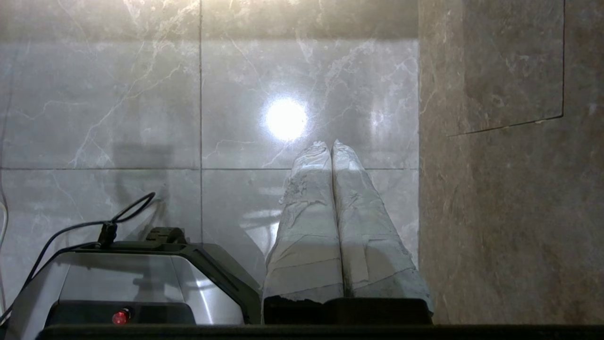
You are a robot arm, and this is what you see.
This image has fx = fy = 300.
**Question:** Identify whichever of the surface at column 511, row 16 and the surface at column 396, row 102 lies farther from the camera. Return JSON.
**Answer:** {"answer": "surface at column 396, row 102"}

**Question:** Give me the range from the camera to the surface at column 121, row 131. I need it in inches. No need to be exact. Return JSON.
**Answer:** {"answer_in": 32}

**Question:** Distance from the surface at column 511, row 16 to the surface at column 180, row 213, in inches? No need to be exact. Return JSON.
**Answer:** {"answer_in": 32}

